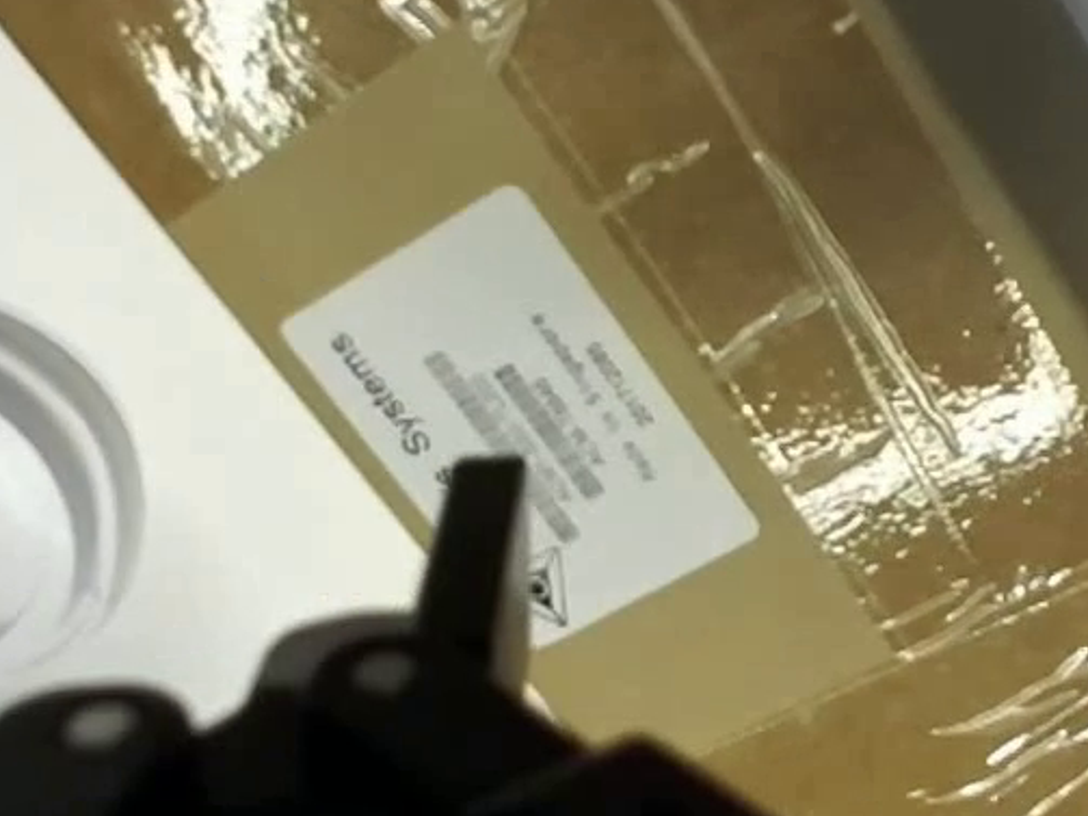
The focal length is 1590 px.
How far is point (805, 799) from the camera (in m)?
0.285
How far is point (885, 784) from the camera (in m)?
0.284
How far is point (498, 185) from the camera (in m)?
0.245
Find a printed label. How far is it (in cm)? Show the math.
Location: (472, 358)
Opposite edges: (396, 251), (639, 598)
Size in the image = sqrt((639 - 396)^2 + (598 - 251)^2) = 424 px
Real size ≈ 7.3 cm
Distance from the camera = focal length * real size / size in the image = 1590 * 7.3 / 424 = 27.4 cm
